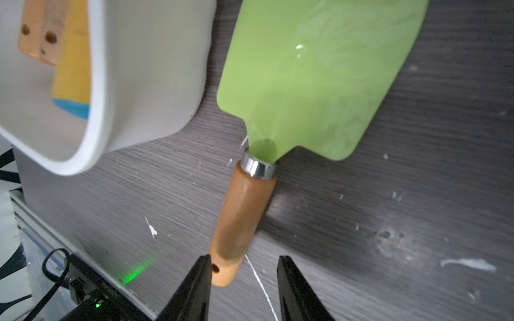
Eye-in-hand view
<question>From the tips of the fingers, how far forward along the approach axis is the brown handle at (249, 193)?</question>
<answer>0.010 metres</answer>
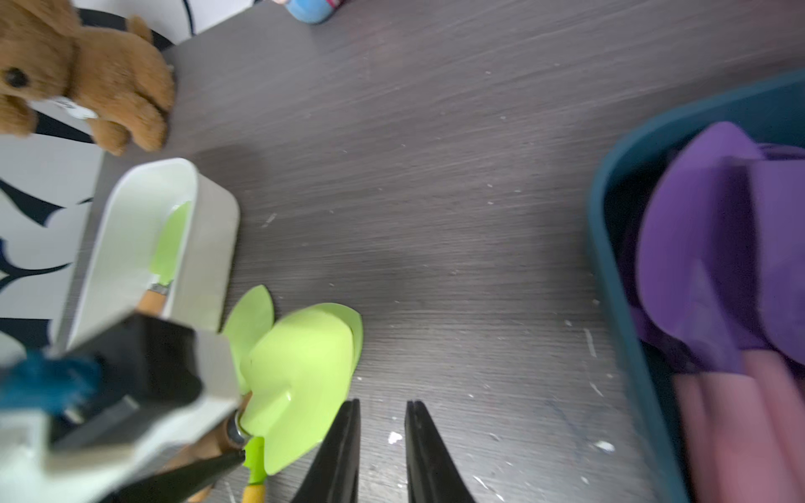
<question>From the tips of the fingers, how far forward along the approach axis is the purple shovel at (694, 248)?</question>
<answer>0.065 metres</answer>
